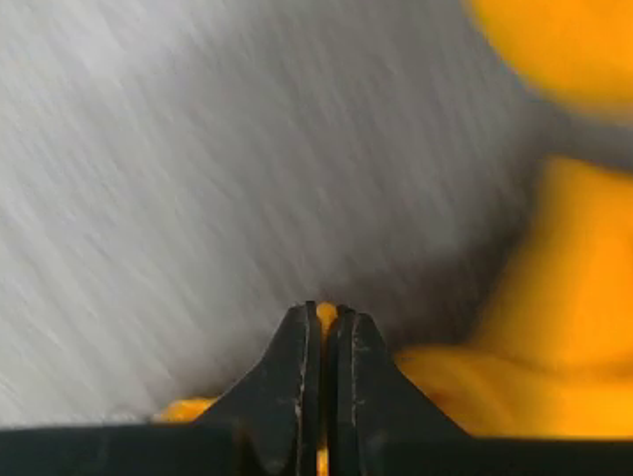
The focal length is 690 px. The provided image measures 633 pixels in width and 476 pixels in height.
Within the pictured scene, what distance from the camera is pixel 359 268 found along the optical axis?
151 mm

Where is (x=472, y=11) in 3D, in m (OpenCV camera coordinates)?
(0.029, -0.042, 0.129)

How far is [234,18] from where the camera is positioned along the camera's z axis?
0.421ft

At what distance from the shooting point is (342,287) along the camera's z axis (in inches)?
6.03

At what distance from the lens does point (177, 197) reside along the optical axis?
143 mm

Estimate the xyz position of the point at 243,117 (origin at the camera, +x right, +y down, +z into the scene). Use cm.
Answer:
(-1.4, -2.3, 13.6)

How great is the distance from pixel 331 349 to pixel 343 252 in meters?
0.037

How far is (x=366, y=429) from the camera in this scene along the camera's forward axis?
81 millimetres

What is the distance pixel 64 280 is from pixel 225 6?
67 millimetres

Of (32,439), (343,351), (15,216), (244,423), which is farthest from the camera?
(15,216)

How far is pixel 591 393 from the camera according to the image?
0.453ft

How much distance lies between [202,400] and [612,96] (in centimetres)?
10.8

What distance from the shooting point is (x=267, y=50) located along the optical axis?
13.1cm

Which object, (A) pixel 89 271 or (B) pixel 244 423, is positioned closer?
(B) pixel 244 423

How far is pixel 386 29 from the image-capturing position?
0.427 ft

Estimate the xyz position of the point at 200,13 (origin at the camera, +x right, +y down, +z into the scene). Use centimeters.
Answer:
(-2.1, -4.1, 12.8)

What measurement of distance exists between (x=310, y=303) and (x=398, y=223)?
0.083 feet

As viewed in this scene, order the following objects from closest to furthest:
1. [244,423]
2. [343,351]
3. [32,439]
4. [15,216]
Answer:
[32,439] < [244,423] < [343,351] < [15,216]

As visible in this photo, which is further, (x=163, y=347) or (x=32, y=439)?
(x=163, y=347)

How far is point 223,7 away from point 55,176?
0.047m

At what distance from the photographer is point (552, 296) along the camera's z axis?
13.9 cm
